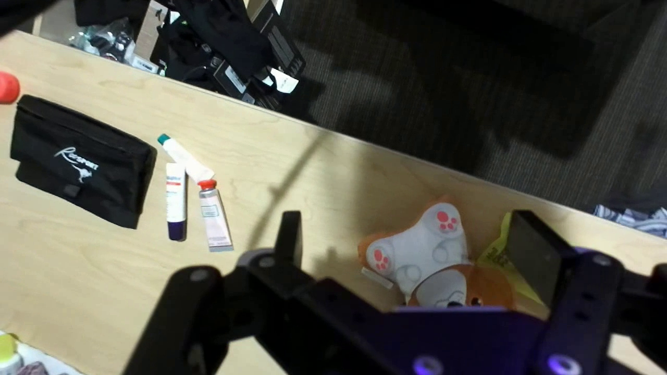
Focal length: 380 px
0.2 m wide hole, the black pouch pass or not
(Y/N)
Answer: Y
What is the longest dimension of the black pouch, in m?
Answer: 0.167
